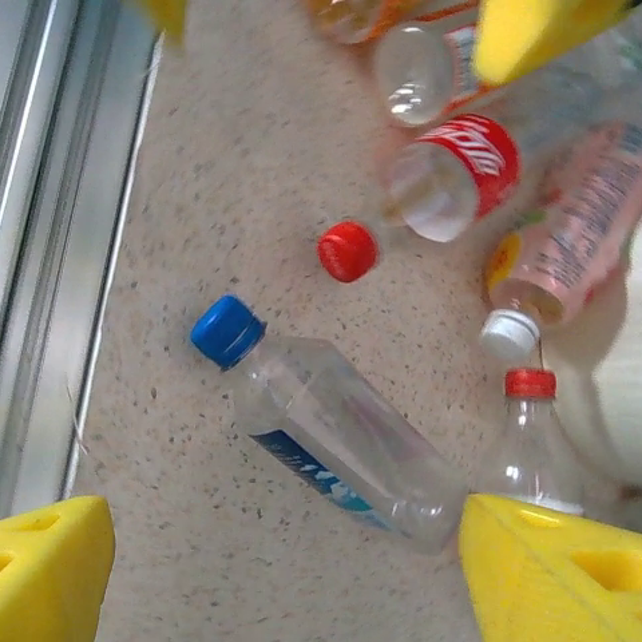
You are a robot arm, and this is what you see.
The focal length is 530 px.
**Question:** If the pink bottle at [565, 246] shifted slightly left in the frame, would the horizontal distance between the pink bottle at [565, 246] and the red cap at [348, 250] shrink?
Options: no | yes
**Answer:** yes

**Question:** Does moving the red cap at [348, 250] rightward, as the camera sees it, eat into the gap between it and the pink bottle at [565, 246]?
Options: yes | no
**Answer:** yes

